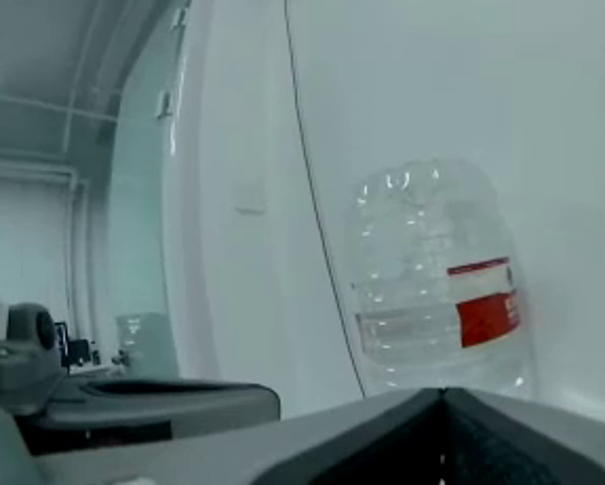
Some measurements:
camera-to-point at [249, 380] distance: 898 mm
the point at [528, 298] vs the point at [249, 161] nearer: The point at [528, 298]
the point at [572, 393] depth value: 387 mm
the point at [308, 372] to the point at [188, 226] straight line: 509 mm
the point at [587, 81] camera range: 353 mm
